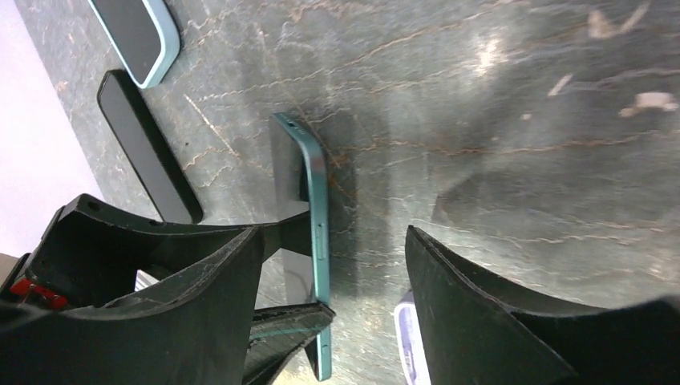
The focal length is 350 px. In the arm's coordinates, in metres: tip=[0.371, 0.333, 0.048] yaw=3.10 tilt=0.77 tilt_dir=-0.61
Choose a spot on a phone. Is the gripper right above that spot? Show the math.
Phone: pixel (135, 20)
Going straight down, the gripper lands at: (379, 201)
Error right in the image ~ -0.187 m
Error up in the image ~ 0.080 m
Image right, in the arm's axes = (cos(yaw), sin(yaw)) = (cos(3.10), sin(3.10)) = (-0.999, 0.042)
Image up, in the arm's axes = (-sin(yaw), cos(yaw)) = (-0.042, -0.999)
Move = error right * image right + error up * image up = -0.187 * (-0.999, 0.042) + 0.080 * (-0.042, -0.999) = (0.183, -0.088) m
Target = tip + move = (0.371, 0.333) + (0.183, -0.088) = (0.554, 0.245) m
Length of the move = sqrt(0.183**2 + (-0.088)**2) = 0.203 m
Lined up (within 0.02 m)? 0.203 >= 0.02, so no
